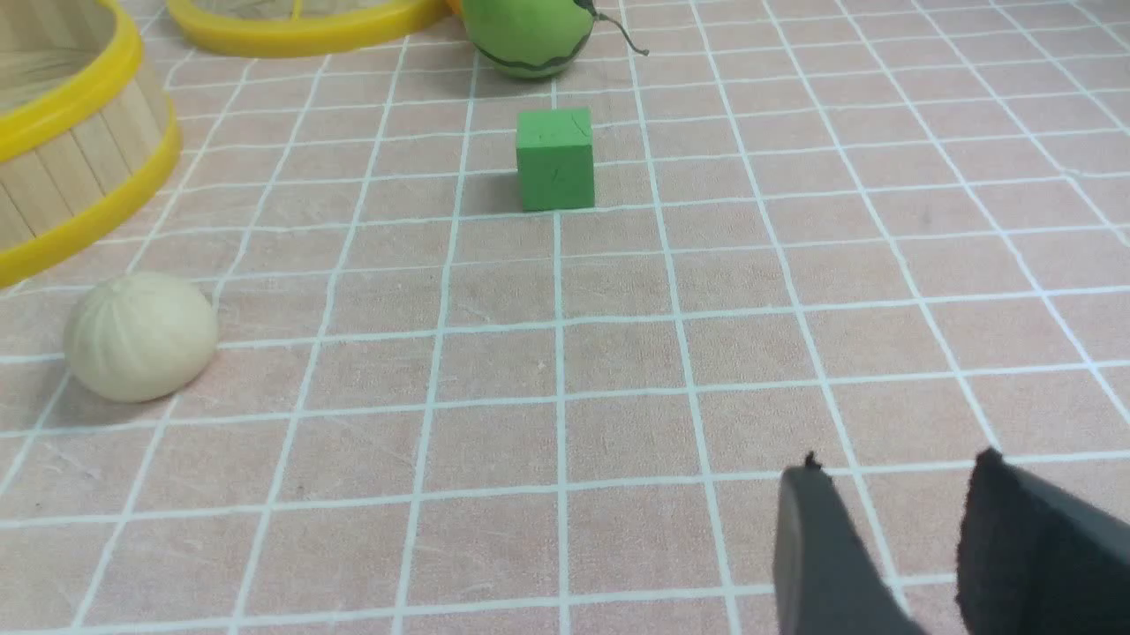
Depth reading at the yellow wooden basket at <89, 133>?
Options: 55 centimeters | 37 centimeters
37 centimeters
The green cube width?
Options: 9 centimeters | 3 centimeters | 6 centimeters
3 centimeters
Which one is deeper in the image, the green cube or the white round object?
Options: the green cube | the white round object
the green cube
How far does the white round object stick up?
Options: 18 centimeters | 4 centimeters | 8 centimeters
4 centimeters
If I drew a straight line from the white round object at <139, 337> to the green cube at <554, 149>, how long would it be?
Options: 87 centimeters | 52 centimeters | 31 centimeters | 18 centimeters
18 centimeters
